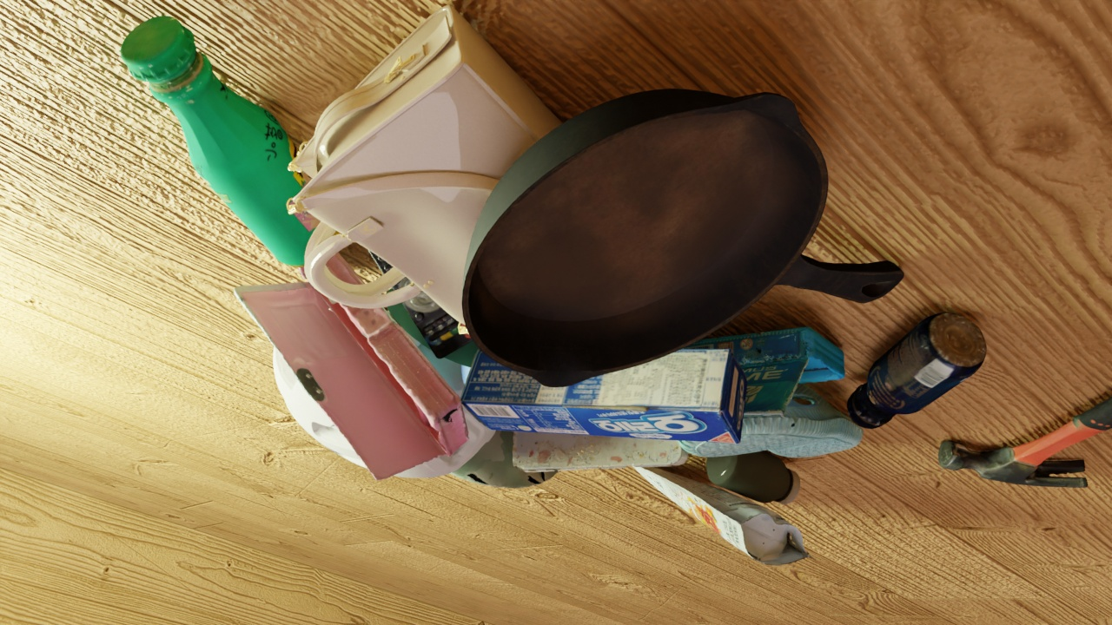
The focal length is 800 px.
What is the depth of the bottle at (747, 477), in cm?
95.9
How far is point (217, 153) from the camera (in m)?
0.54
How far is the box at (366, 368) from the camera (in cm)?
68.6
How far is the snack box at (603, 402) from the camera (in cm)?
63.5
